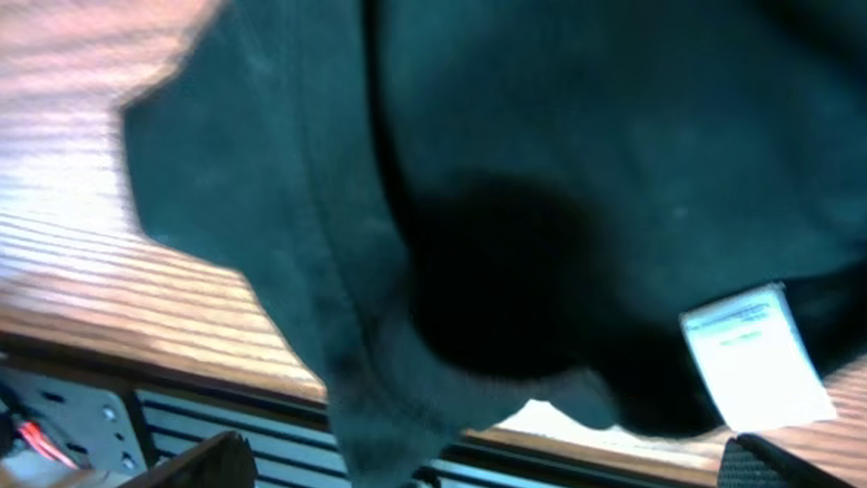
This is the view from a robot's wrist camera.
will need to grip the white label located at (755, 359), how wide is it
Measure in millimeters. About 27 millimeters, judging by the image.
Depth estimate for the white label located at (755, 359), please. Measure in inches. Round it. 5 inches, roughly.
